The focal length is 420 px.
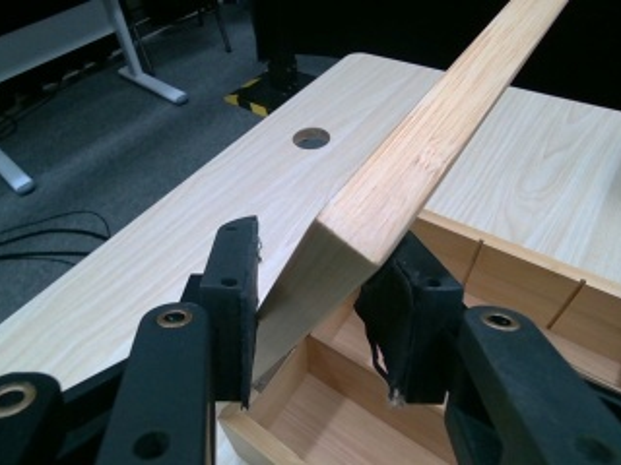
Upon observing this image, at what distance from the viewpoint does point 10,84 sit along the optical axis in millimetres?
1938

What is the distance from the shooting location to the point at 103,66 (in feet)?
7.381

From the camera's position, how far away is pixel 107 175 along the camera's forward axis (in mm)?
1569

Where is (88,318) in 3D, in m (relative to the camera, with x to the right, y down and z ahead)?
(-0.213, 0.083, 0.387)

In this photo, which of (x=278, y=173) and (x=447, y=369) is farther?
(x=278, y=173)

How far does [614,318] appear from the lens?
0.315m

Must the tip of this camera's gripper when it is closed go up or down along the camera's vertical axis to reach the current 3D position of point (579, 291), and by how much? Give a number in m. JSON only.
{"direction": "down", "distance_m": 0.035}

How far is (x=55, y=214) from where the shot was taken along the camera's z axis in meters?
1.424

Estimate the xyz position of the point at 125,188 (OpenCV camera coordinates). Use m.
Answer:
(-0.685, -0.161, 1.504)

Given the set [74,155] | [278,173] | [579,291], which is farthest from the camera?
[74,155]

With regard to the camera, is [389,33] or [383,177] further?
[389,33]

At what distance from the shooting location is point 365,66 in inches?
27.97

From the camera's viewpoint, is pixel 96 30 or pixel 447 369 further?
pixel 96 30

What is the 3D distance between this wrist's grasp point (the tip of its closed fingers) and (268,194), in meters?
0.391

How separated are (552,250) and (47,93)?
7.789 ft

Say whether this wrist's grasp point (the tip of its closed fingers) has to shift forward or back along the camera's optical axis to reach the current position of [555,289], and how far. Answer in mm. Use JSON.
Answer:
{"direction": "forward", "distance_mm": 211}

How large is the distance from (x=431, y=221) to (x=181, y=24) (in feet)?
9.199

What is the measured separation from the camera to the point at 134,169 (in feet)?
5.206

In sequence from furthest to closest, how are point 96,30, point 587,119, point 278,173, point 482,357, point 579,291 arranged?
1. point 96,30
2. point 587,119
3. point 278,173
4. point 579,291
5. point 482,357

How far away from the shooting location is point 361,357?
35.7 centimetres

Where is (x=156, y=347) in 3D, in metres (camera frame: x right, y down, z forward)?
(-0.023, 0.017, 0.061)

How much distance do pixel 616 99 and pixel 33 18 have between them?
209.7 centimetres

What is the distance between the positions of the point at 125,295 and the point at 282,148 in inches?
10.93

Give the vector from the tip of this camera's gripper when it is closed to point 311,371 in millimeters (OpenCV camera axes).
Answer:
(0, 102, 220)

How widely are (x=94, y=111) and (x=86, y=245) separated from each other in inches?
35.49

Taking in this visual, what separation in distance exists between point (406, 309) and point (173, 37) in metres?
2.821

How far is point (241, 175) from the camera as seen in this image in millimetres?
526
